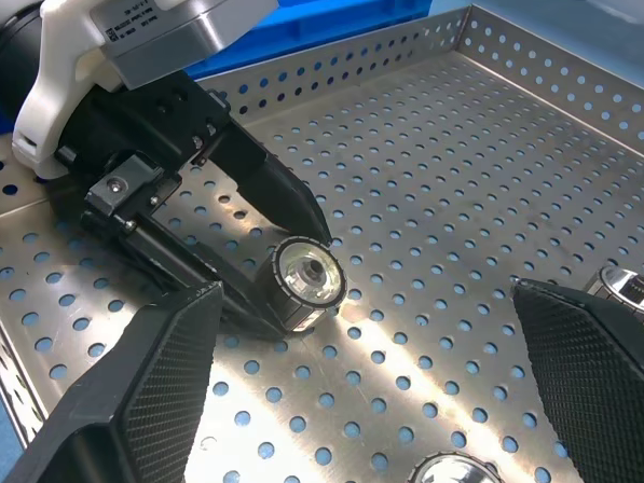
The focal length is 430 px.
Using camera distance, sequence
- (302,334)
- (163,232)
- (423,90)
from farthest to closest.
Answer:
1. (423,90)
2. (302,334)
3. (163,232)

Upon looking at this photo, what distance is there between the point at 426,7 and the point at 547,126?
14.7 centimetres

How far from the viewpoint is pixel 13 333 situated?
17.4cm

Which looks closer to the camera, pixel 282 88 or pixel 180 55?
pixel 180 55

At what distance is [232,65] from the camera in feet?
0.88

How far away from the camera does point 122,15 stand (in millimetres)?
111

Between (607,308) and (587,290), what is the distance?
0.17 metres

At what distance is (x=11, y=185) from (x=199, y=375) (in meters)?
0.18

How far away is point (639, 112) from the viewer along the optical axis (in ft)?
1.08

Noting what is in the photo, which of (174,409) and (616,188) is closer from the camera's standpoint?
(174,409)

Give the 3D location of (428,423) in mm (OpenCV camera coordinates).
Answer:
(45, 77, 177)

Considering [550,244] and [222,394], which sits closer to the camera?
[222,394]

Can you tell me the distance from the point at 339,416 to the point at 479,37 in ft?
1.20

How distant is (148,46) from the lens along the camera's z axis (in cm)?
11.5

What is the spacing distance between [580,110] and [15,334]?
420 millimetres

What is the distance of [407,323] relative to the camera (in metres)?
0.21

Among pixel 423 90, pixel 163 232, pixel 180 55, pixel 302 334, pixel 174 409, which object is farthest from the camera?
pixel 423 90

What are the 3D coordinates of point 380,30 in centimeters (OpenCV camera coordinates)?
(4.4, -16.1, 32.6)

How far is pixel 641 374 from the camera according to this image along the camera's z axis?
6.2 cm

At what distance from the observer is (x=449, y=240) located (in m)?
0.25

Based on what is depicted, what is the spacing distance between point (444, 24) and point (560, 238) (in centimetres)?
22.5

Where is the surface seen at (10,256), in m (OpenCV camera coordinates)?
(-0.147, 0.007, 0.197)

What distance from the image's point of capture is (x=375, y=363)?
0.19m
